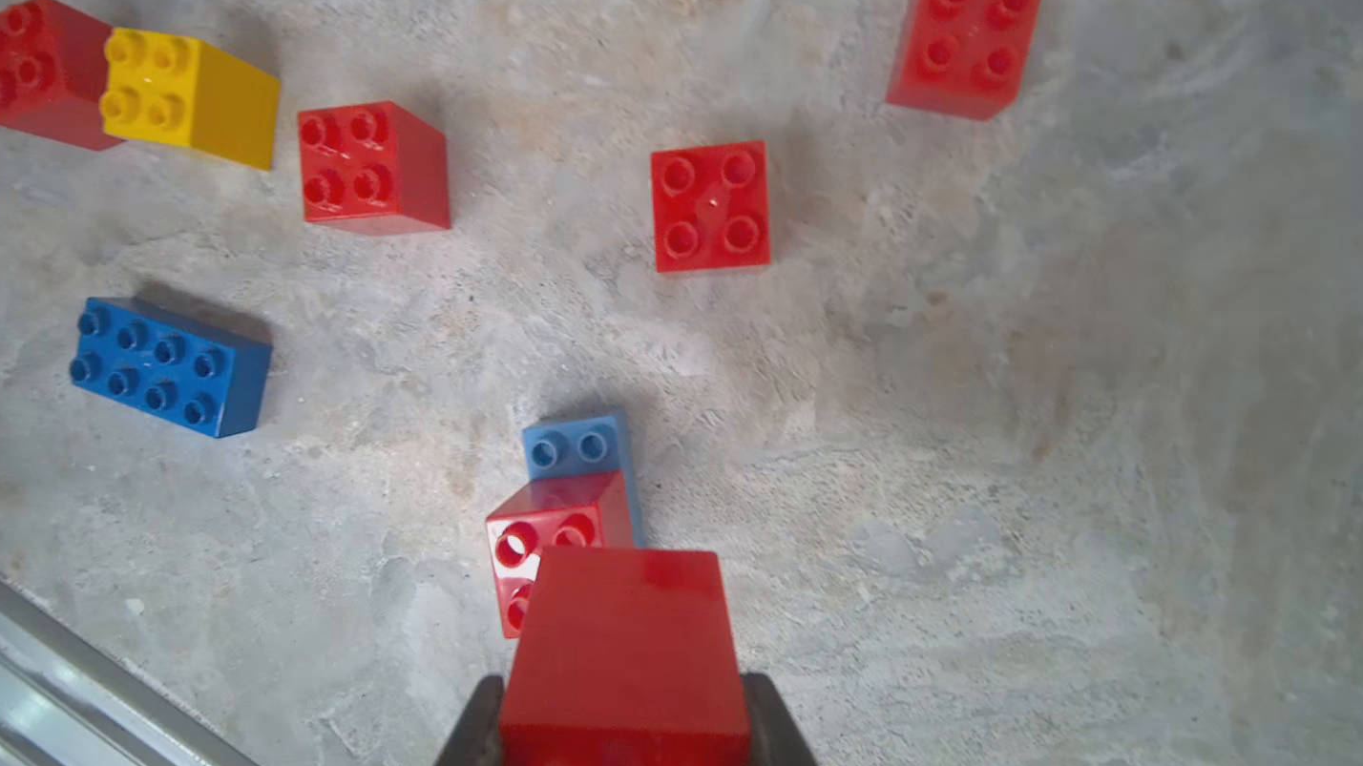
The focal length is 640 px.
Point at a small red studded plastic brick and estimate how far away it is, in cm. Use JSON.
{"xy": [371, 154], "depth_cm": 19.4}
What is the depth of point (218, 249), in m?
0.24
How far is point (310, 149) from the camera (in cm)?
19.6
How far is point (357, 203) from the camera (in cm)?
19.6
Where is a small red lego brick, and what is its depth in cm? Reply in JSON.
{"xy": [969, 31], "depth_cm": 18.2}
